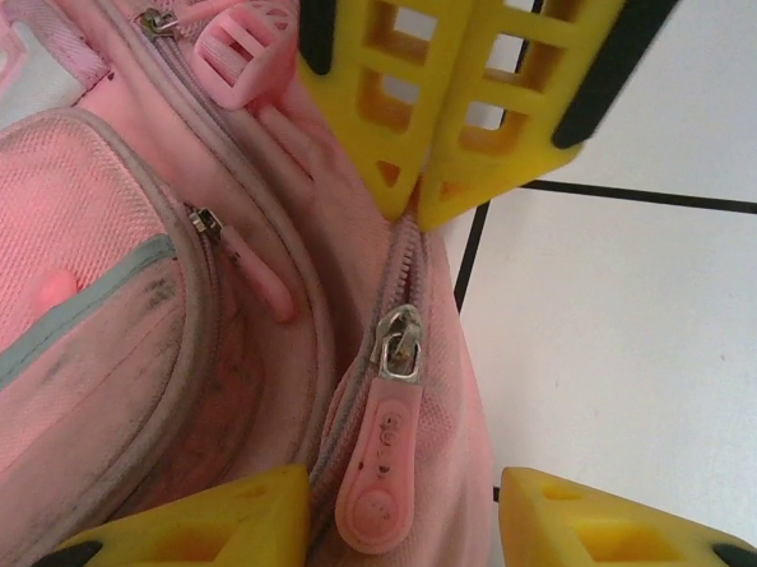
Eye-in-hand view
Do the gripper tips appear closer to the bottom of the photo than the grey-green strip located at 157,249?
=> yes
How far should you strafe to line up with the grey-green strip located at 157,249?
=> left: 2.4 inches
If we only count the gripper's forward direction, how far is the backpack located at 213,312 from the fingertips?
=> 1.6 inches
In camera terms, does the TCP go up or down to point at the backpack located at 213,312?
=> up
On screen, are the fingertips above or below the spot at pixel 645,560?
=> above
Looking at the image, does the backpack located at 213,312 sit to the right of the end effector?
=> no
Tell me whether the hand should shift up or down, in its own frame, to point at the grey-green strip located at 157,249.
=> up
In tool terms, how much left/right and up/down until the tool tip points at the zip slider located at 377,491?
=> left: 0.2 inches, up: 0.2 inches
